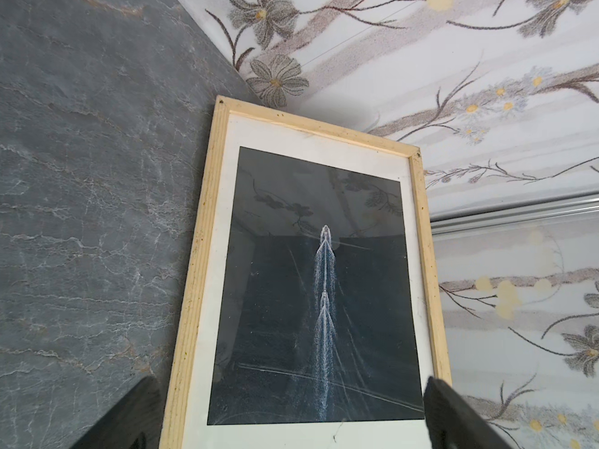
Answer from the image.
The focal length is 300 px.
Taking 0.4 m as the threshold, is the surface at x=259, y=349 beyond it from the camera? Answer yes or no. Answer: No
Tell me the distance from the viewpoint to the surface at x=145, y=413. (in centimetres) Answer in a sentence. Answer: Looking through the camera, the surface at x=145, y=413 is about 8.4 cm away.
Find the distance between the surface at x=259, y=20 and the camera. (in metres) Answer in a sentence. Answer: The camera is separated from the surface at x=259, y=20 by 0.451 m.
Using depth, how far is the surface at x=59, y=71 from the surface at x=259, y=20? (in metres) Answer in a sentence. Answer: The direct distance between the surface at x=59, y=71 and the surface at x=259, y=20 works out to 0.290 m.
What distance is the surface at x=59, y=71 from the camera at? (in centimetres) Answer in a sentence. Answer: Along the camera's viewing axis, the surface at x=59, y=71 is 26.5 cm out.
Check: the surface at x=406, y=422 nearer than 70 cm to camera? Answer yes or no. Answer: Yes
